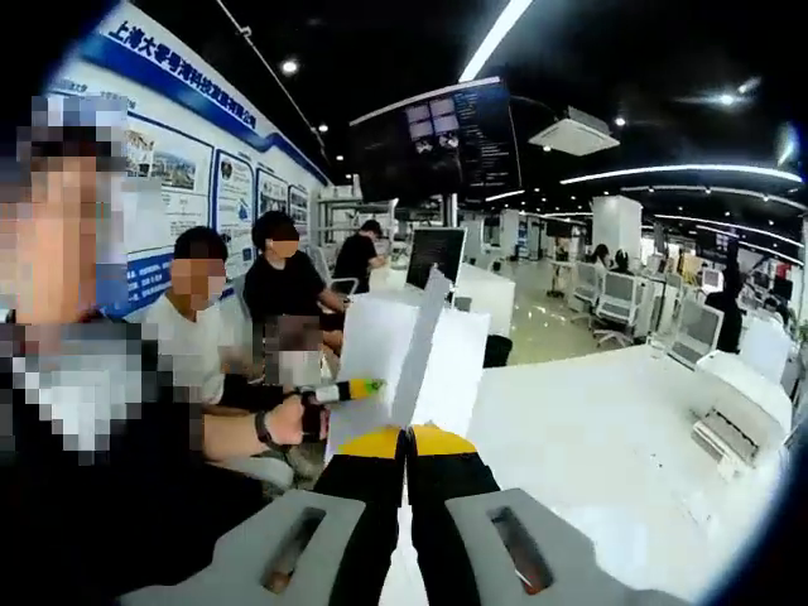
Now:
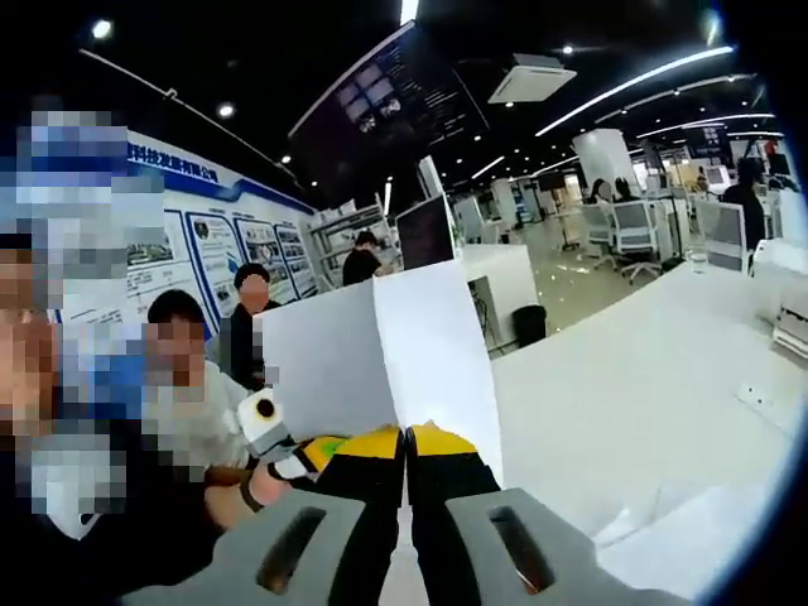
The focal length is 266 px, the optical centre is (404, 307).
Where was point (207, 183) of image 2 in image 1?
[245, 127]
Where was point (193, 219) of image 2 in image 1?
[222, 157]
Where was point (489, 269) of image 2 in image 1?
[476, 293]
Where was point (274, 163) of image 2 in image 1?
[310, 127]
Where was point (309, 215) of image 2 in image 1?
[323, 185]
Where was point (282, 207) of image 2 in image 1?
[302, 170]
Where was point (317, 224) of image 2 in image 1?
[327, 196]
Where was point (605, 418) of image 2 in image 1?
[542, 442]
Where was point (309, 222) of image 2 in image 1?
[321, 192]
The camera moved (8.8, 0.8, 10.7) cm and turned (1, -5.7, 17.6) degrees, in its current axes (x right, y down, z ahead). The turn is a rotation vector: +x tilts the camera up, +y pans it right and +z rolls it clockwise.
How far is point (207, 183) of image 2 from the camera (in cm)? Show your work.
Match in image 1: (245, 127)
Lens distortion: too large to triangulate
Estimated depth ≈ 172.1 cm
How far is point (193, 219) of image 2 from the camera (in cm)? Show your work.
Match in image 1: (222, 157)
Lens distortion: too large to triangulate
Estimated depth ≈ 148.5 cm
